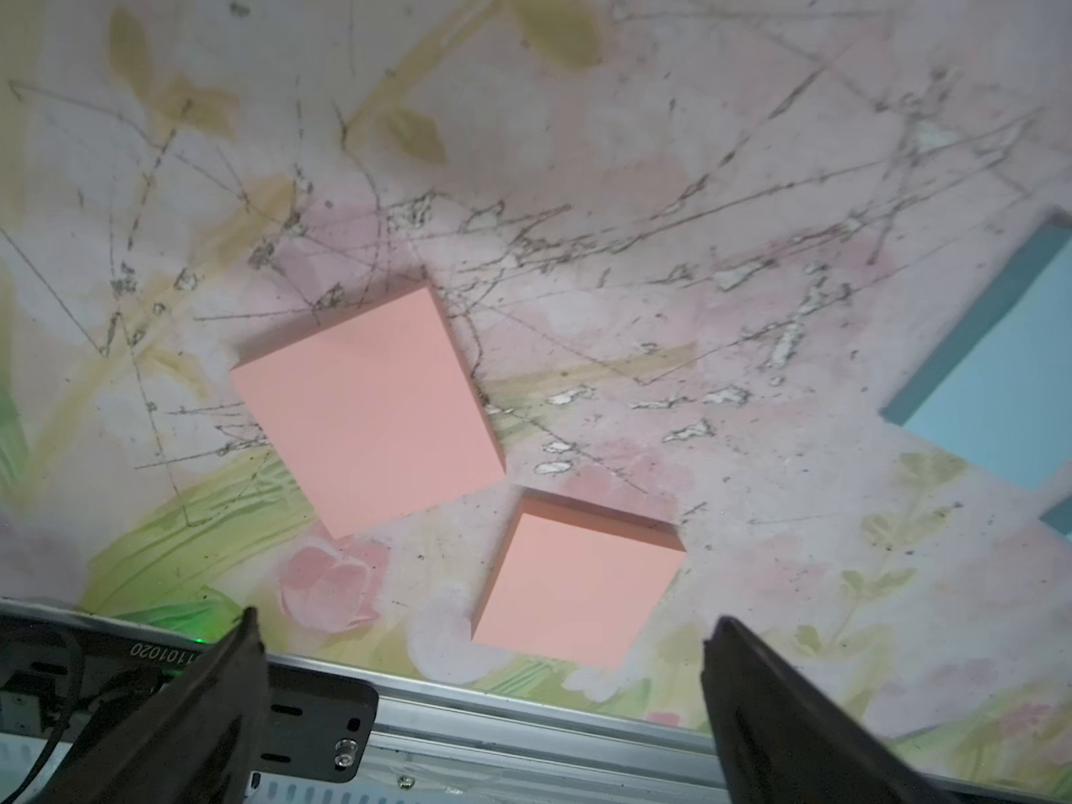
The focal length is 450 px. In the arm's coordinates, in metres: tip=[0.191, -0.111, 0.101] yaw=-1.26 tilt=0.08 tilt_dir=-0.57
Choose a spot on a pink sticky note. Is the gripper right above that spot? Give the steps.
Pink sticky note: pixel (364, 406)
Where the gripper would land: (474, 439)
Offset right in the image ≈ -0.040 m
Offset up in the image ≈ 0.014 m
Image right, in the arm's axes = (cos(yaw), sin(yaw)) = (cos(-1.26), sin(-1.26)) = (0.306, -0.952)
Image up, in the arm's axes = (-sin(yaw), cos(yaw)) = (0.952, 0.306)
Move = offset right × image right + offset up × image up = -0.040 × (0.306, -0.952) + 0.014 × (0.952, 0.306) = (0.001, 0.042) m
Goal = tip + move = (0.191, -0.111) + (0.001, 0.042) = (0.192, -0.069) m
Distance to move = √(0.001² + 0.042²) = 0.042 m
Lined up (within 0.02 m)? 0.042 ≥ 0.02, so no
